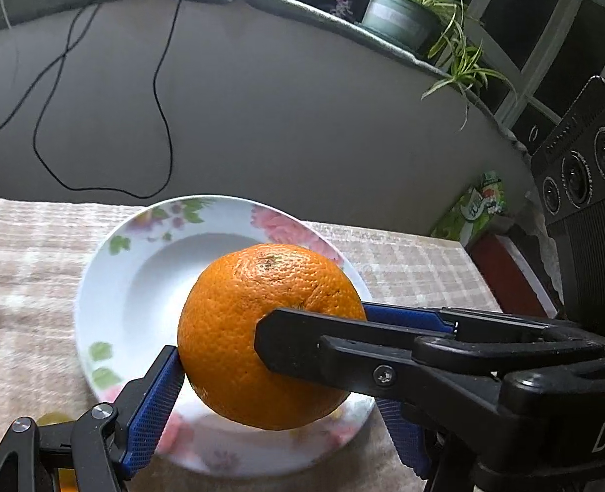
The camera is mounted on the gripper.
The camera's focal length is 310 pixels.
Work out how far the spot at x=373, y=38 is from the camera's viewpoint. Roughly 41.1 cm from the viewpoint.
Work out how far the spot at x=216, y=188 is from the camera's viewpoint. Roughly 55.1 cm from the viewpoint.
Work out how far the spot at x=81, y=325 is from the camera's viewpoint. Roughly 11.4 cm from the viewpoint.
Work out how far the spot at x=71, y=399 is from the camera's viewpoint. Roughly 11.0 cm from the viewpoint.
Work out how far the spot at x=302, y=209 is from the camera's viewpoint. Roughly 66.4 cm from the viewpoint.
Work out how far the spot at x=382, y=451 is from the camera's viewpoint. Roughly 16.3 cm from the viewpoint.
